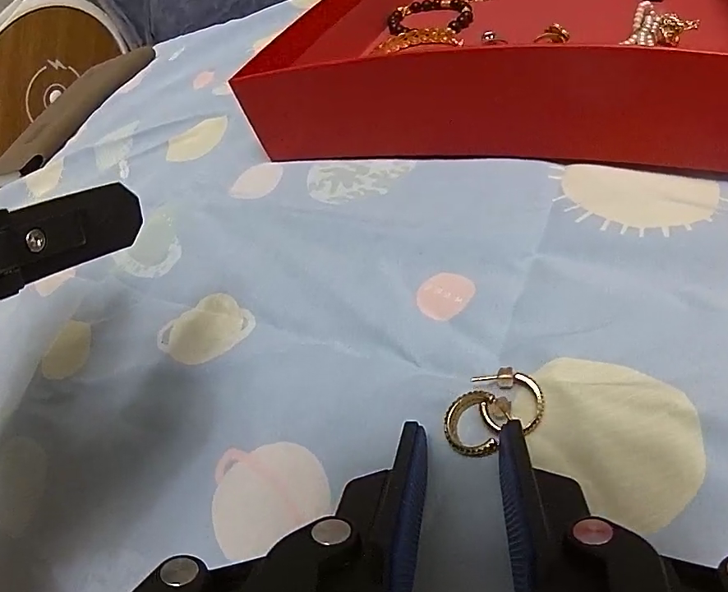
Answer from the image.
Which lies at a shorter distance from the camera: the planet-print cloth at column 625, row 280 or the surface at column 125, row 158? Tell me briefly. Pretty sure it's the planet-print cloth at column 625, row 280.
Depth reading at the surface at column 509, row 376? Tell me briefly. About 13.4 cm.
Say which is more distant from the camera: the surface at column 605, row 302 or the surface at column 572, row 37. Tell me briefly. The surface at column 572, row 37 is further away.
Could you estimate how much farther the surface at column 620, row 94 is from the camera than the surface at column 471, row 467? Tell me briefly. It's 2.1 cm deeper.
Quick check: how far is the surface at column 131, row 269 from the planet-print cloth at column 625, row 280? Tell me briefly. Best guess: 21.9 cm.
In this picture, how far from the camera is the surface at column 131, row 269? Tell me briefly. Around 23.6 cm.
